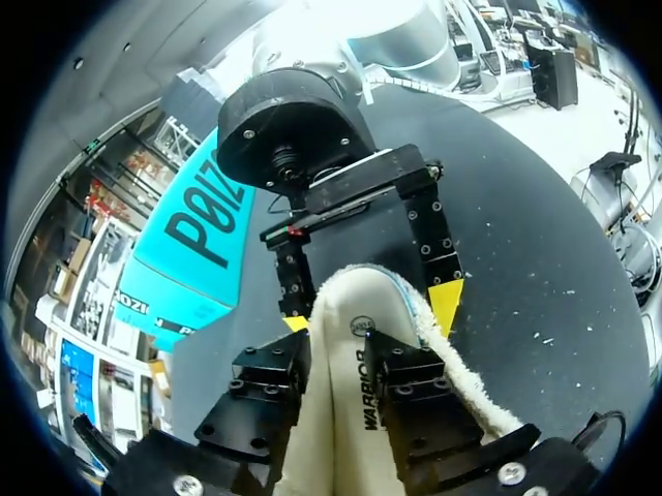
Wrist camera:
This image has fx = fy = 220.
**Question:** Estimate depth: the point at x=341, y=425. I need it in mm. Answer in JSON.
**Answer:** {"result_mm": 89}

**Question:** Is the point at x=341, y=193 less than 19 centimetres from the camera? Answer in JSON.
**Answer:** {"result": true}

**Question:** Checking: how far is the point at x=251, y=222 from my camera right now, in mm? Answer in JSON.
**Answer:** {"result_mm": 352}

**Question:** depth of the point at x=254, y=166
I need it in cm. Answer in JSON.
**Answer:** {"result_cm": 9.9}

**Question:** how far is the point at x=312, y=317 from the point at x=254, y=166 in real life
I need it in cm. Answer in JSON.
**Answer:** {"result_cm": 8.8}

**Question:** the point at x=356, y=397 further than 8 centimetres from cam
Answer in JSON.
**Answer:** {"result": true}

